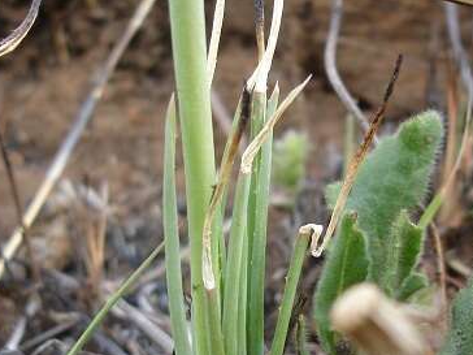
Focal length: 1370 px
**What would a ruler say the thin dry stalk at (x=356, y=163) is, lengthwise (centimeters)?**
4.8 centimetres

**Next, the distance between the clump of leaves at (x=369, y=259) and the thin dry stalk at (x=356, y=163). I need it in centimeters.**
2.1 centimetres

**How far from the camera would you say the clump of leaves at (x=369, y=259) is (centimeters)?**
30.3 centimetres

